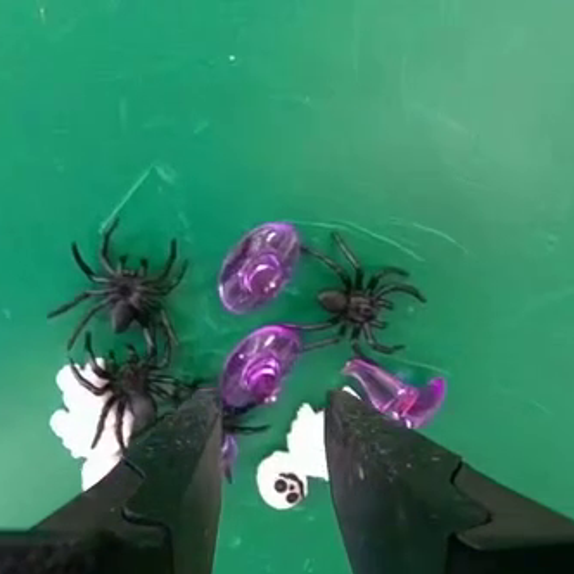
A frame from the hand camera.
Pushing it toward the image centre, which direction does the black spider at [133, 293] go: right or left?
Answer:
Right.
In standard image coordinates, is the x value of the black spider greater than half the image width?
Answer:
No.
